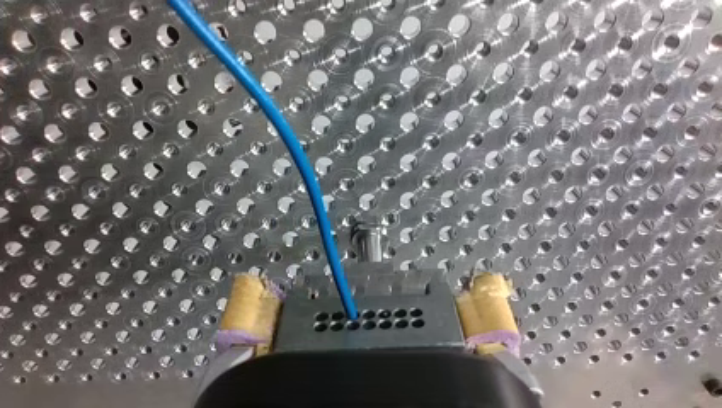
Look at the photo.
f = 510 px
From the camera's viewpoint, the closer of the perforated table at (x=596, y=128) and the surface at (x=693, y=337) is the perforated table at (x=596, y=128).
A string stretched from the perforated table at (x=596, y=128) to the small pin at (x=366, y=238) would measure 11.7 cm.
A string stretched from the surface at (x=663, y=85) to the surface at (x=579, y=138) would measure 4.0 cm.
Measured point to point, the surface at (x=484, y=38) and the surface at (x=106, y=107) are 16.6 cm apart.
